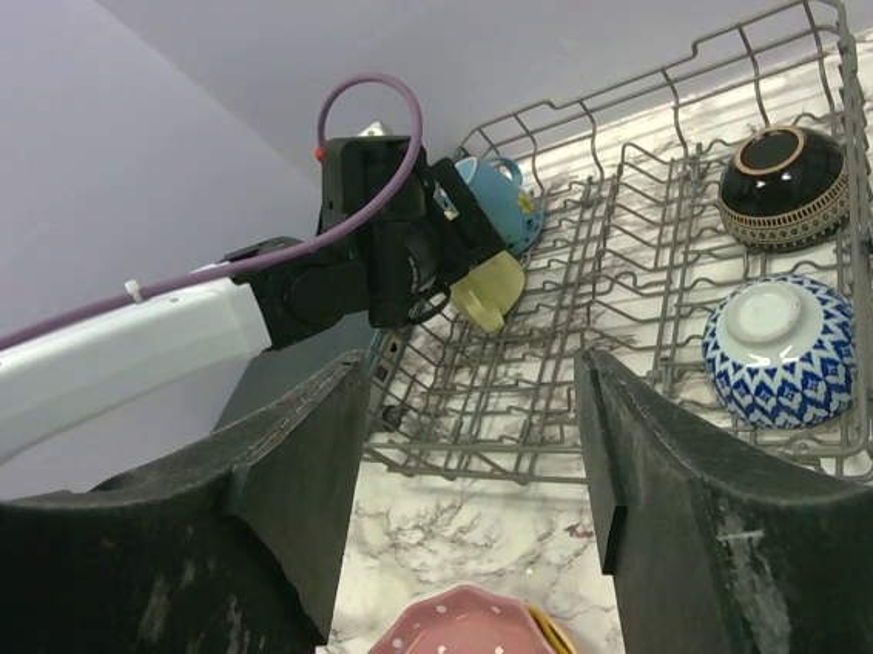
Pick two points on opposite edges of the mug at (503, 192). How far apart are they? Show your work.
Actual span ~ 10.9 cm
Opposite edges: (482, 159), (534, 241)
Span in the image = sqrt((534 - 482)**2 + (241 - 159)**2) = 97 px
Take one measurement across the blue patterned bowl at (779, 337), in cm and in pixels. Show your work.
Actual span ~ 10.4 cm
Opposite edges: (778, 275), (778, 428)
Span in the image = 428 - 275 = 153 px
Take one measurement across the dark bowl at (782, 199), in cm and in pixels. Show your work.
Actual span ~ 9.8 cm
Opposite edges: (782, 127), (782, 249)
Span in the image = 249 - 127 = 122 px
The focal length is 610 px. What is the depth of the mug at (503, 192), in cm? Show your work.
Depth = focal length * actual span / span in the image = 610 * 10.9 / 97 = 68.5 cm
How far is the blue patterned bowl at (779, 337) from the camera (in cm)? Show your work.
Depth = focal length * actual span / span in the image = 610 * 10.4 / 153 = 41.5 cm
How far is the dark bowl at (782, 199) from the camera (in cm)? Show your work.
Depth = focal length * actual span / span in the image = 610 * 9.8 / 122 = 49.0 cm
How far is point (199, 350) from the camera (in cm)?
37.3
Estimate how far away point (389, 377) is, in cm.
72.0
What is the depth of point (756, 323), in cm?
40.4
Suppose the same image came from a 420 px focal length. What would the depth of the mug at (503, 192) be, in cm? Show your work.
Depth = focal length * actual span / span in the image = 420 * 10.9 / 97 = 47.2 cm
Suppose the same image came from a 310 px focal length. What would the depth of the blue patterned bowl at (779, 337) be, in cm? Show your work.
Depth = focal length * actual span / span in the image = 310 * 10.4 / 153 = 21.1 cm
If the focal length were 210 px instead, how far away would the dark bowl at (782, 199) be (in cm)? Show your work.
Depth = focal length * actual span / span in the image = 210 * 9.8 / 122 = 16.9 cm
